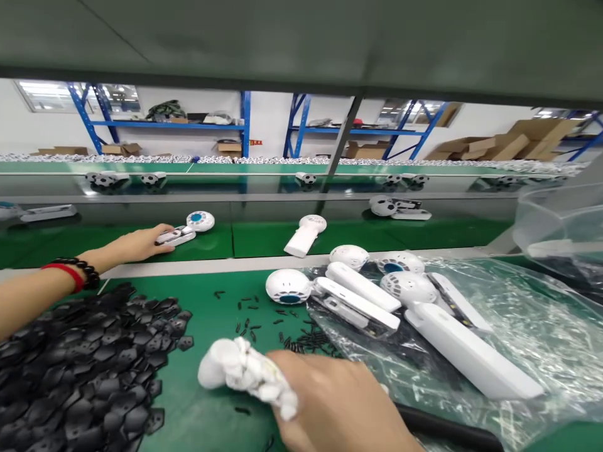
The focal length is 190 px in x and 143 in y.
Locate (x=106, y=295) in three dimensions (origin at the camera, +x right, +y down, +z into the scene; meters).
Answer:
(-0.296, 0.144, 0.235)

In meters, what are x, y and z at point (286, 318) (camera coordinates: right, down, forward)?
(-0.022, 0.173, 0.281)

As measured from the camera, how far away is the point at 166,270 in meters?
0.313

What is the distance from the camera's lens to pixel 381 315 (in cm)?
27.4

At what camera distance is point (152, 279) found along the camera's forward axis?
0.287 meters

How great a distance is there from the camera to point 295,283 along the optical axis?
277 mm

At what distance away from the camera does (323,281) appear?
30.0 cm

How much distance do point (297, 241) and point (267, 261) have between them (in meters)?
0.085

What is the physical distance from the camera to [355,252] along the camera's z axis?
373mm

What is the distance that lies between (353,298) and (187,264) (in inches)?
11.46

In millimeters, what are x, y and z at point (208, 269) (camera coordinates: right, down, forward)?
(-175, 110, 339)

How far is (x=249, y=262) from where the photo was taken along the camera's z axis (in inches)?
14.81

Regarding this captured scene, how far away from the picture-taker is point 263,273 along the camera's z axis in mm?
358

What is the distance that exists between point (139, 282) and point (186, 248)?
5.83 inches

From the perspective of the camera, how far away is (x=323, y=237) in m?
0.557
